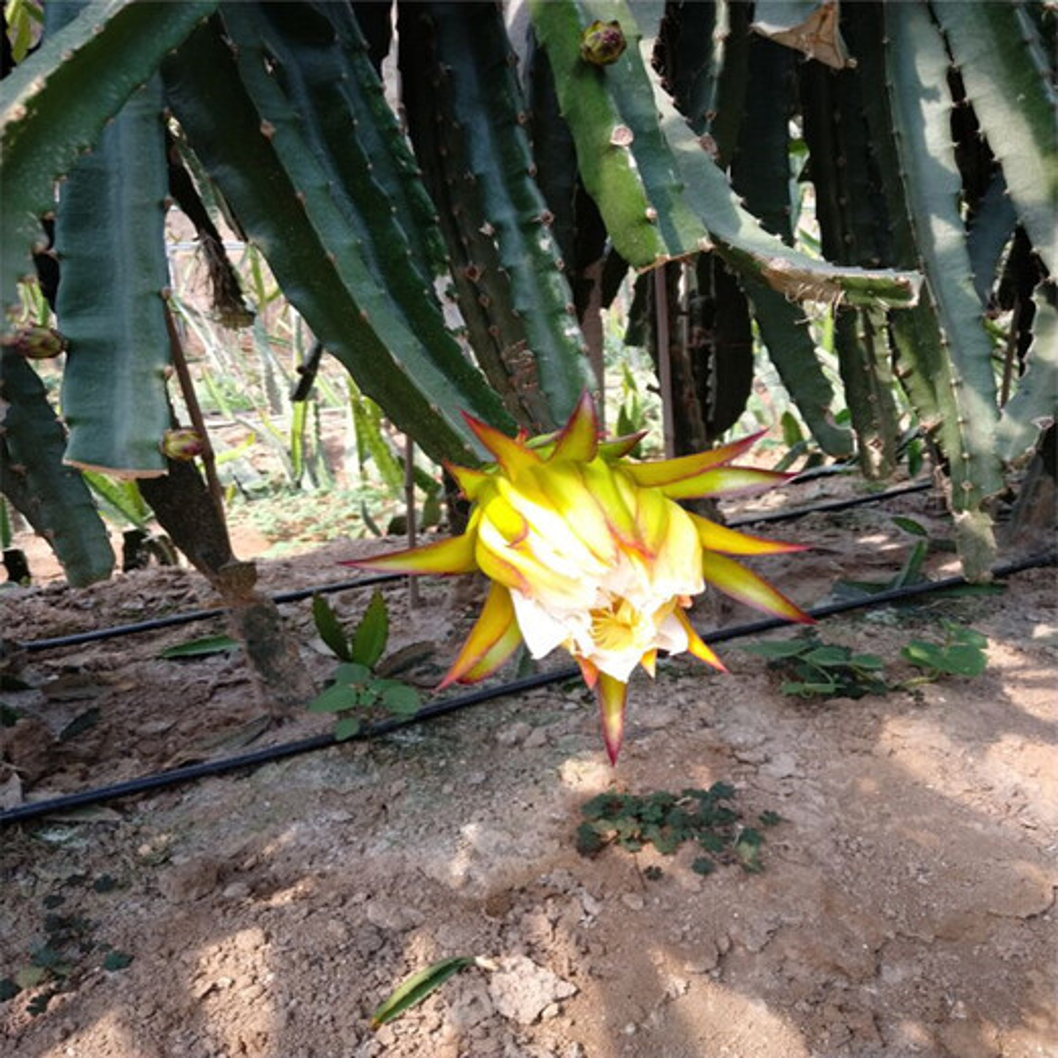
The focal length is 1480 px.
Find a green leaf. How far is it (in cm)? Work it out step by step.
Pixel: (418, 987)
Edge pixels: (371, 1022), (466, 955)
Size in the image = √((466 − 371)² + (1022 − 955)²) = 116 px
True size ≈ 7.1 cm
Distance = focal length × true size ÷ size in the image = 1480 × 7.1 ÷ 116 = 90.6 cm
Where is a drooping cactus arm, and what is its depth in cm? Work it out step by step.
Pixel: (316, 243)
Edge pixels: (182, 47), (466, 458)
Size in the image = √((466 − 182)² + (458 − 47)²) = 500 px
True size ≈ 29.7 cm
Distance = focal length × true size ÷ size in the image = 1480 × 29.7 ÷ 500 = 87.9 cm
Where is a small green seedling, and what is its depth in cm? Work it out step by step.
Pixel: (674, 827)
Edge pixels: (584, 818), (778, 823)
Size in the image = √((778 − 584)² + (823 − 818)²) = 194 px
True size ≈ 13.2 cm
Distance = focal length × true size ÷ size in the image = 1480 × 13.2 ÷ 194 = 100.7 cm
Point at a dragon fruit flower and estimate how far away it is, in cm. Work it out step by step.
Pixel: (595, 556)
Edge pixels: (350, 564), (798, 548)
Size in the image = √((798 − 350)² + (564 − 548)²) = 448 px
True size ≈ 21.6 cm
Distance = focal length × true size ÷ size in the image = 1480 × 21.6 ÷ 448 = 71.4 cm
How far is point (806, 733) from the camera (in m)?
1.122
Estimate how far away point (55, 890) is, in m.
0.995
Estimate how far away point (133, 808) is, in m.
1.077
